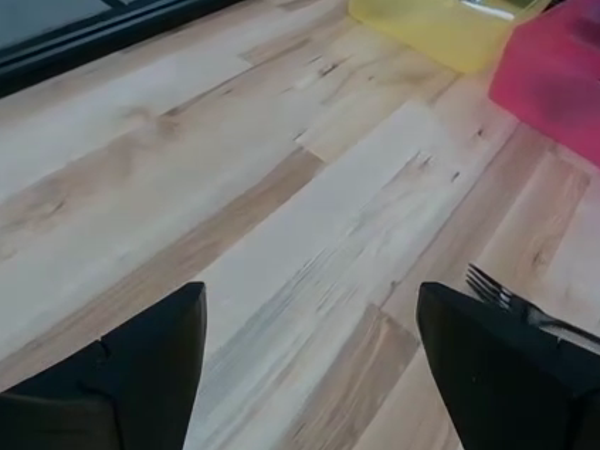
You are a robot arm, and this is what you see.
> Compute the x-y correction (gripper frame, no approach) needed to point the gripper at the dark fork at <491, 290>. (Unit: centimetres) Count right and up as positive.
(+14.0, -9.5)
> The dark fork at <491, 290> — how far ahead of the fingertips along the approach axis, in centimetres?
18.4
